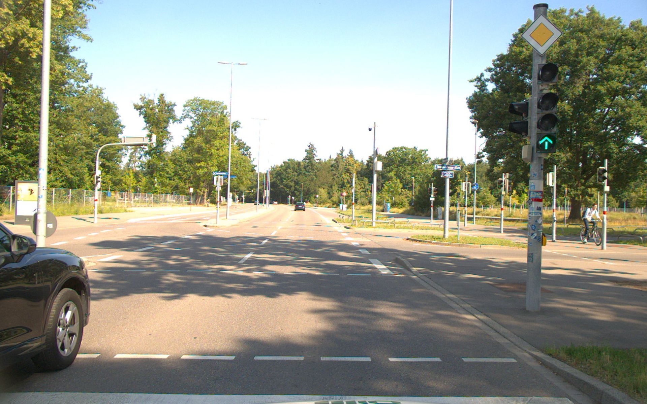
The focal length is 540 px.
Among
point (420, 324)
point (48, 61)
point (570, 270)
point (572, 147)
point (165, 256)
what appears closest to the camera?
point (420, 324)

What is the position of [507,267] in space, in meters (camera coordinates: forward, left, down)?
(13.07, -4.29, 1.58)

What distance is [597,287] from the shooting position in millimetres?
10163

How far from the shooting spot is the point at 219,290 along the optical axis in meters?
9.30

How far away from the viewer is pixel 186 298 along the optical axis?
27.9 ft

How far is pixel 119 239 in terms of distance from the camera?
73.9 feet

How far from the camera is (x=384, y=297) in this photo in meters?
8.87

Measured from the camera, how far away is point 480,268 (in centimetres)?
1277

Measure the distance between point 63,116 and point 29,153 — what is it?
842 cm

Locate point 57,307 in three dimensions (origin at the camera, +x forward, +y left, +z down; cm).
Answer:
(467, 233, 89)

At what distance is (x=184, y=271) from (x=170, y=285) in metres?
1.81

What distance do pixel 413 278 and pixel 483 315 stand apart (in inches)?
147

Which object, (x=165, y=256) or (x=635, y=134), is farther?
(x=635, y=134)

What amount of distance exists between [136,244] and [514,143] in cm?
3883

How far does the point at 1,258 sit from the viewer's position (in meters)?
3.96

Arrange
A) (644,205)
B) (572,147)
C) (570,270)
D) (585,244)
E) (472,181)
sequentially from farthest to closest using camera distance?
(644,205) > (572,147) > (472,181) > (585,244) > (570,270)

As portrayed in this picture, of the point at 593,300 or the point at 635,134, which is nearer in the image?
the point at 593,300

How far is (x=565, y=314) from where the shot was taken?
298 inches

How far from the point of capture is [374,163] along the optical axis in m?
33.1

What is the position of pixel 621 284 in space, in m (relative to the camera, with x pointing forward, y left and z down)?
(10.51, -5.65, 1.58)

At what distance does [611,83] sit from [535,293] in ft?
139

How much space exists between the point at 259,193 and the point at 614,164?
43.9 metres

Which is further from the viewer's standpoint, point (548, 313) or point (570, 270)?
point (570, 270)
